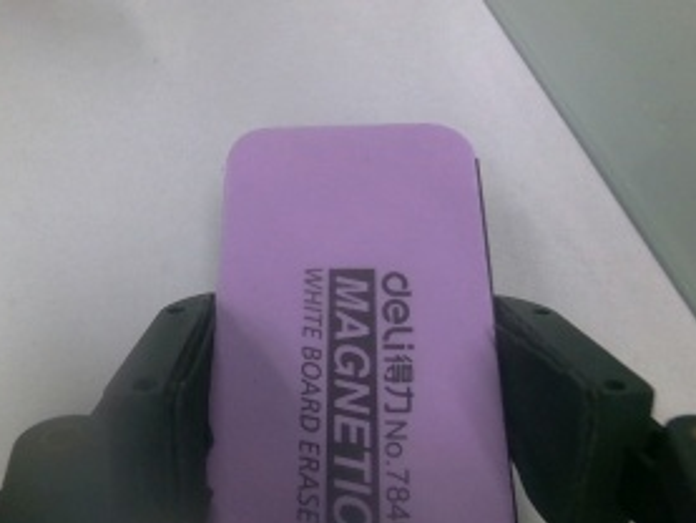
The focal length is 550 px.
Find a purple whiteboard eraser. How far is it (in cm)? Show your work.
Location: (360, 516)
Endpoints: (214, 364), (496, 364)
Size in pixels = 496 - 214 = 282 px
Physical size ~ 4.1 cm
Depth = focal length * physical size / size in pixels = 550 * 4.1 / 282 = 8.0 cm
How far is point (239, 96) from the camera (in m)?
0.152
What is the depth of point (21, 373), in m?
0.127
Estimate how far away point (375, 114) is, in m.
0.147
